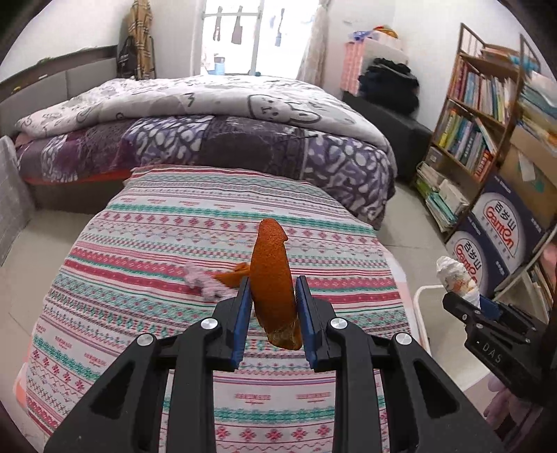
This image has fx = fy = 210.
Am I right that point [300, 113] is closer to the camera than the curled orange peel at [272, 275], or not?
no
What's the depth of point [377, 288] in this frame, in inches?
12.3 in, roughly.
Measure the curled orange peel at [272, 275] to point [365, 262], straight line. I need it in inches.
roughly 11.7 in
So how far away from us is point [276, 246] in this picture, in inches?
About 4.5 in.
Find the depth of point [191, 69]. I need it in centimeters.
Depth: 183.3 cm.
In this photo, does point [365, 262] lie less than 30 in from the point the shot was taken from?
yes
